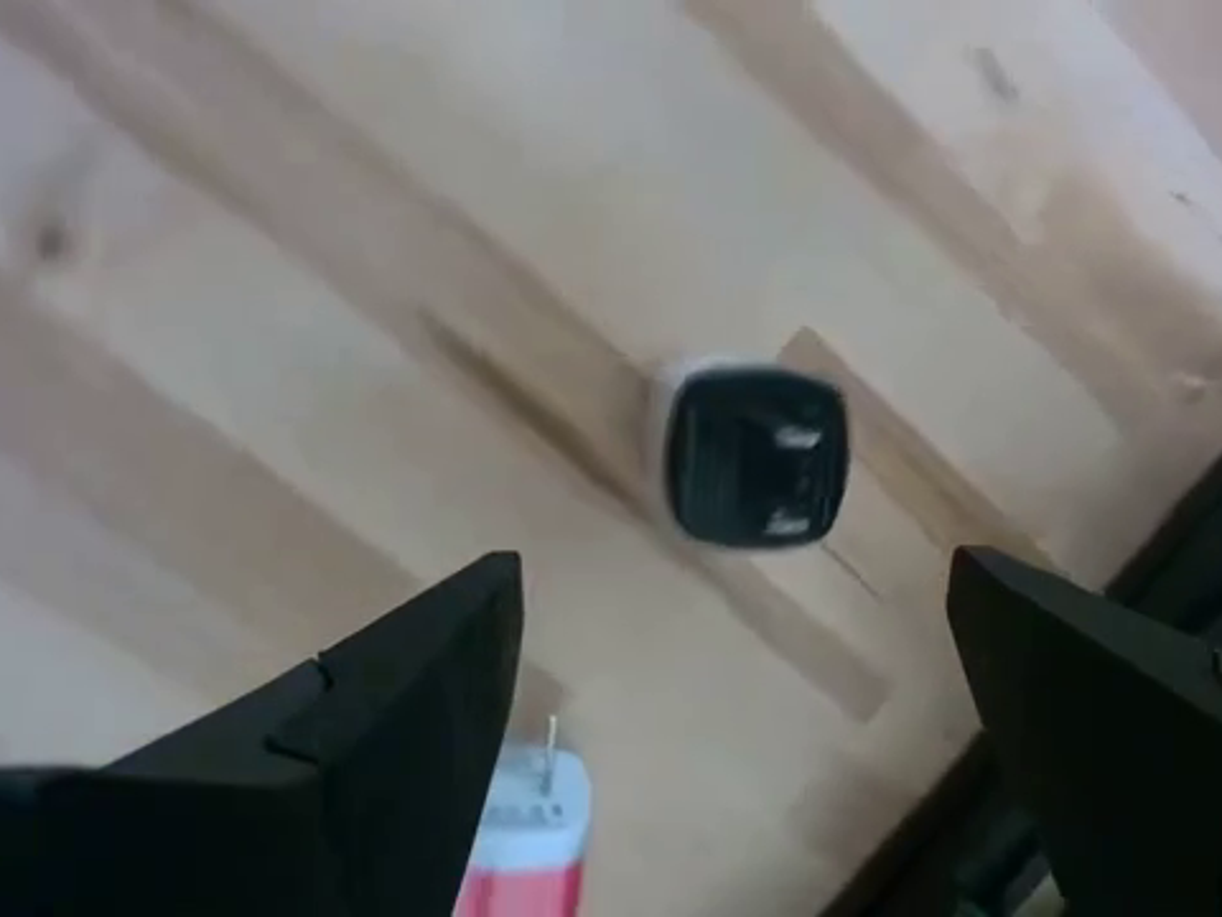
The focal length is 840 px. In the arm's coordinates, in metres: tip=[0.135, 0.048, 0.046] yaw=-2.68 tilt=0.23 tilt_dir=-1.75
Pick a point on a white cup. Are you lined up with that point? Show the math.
White cup: at (749, 454)
Spot straight below the gripper: (723, 540)
Offset right in the picture ~ 0.005 m
Offset up in the picture ~ 0.014 m
Picture right, in the arm's axes = (cos(yaw), sin(yaw)) = (cos(-2.68), sin(-2.68)) = (-0.895, -0.445)
Picture up, in the arm's axes = (-sin(yaw), cos(yaw)) = (0.445, -0.895)
Move = offset right * picture right + offset up * picture up = 0.005 * (-0.895, -0.445) + 0.014 * (0.445, -0.895) = (0.002, -0.015) m
Goal = tip + move = (0.135, 0.048) + (0.002, -0.015) = (0.137, 0.033) m
Length of the move = sqrt(0.002**2 + (-0.015)**2) = 0.015 m
Lined up (within 0.02 m)? 0.015 < 0.02, so yes
